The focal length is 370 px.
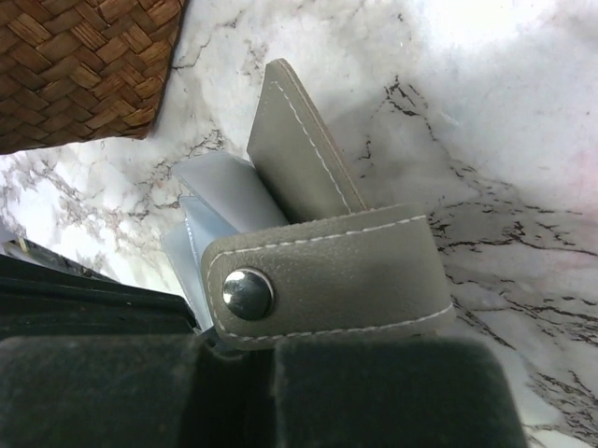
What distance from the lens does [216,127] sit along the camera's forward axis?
0.539ft

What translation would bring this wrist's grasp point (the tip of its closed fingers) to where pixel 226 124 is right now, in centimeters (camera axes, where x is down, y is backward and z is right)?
(-6.4, -1.0, -2.6)

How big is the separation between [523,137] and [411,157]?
0.030m

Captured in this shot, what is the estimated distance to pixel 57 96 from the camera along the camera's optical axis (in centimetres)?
14.2

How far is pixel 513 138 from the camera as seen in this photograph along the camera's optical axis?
0.305 ft

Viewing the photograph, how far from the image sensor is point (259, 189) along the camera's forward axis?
10.2 centimetres

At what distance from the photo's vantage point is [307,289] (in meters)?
0.060

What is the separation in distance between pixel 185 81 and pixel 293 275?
0.460ft

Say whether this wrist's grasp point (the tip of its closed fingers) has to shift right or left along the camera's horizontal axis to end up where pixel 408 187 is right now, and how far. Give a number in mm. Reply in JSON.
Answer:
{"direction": "right", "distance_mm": 40}

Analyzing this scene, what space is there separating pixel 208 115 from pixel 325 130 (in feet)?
0.342

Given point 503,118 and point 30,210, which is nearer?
point 503,118

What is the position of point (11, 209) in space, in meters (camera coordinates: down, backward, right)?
(-0.022, -0.474, -0.379)

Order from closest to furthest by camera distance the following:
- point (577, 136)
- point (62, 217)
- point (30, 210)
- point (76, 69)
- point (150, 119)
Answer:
point (577, 136) < point (76, 69) < point (150, 119) < point (62, 217) < point (30, 210)

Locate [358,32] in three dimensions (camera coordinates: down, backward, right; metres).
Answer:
(-0.058, -0.109, 0.017)

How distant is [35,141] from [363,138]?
13.7 cm

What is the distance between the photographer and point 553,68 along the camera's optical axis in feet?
0.273

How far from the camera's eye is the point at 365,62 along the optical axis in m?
0.111

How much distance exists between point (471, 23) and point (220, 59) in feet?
0.318

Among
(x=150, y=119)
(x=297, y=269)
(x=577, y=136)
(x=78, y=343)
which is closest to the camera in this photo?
(x=78, y=343)

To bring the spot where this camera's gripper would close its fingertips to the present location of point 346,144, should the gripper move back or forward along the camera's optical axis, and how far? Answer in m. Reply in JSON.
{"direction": "back", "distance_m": 0.024}

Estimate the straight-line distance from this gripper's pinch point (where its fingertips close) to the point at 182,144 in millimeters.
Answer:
89

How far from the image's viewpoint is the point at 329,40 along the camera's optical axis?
11.6 cm

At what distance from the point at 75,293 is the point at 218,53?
105mm

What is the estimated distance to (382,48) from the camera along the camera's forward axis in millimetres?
106

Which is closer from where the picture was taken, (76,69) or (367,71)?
(367,71)

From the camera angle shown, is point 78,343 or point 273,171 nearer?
point 78,343

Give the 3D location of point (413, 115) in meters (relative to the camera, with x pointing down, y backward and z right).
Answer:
(-0.032, -0.107, 0.033)
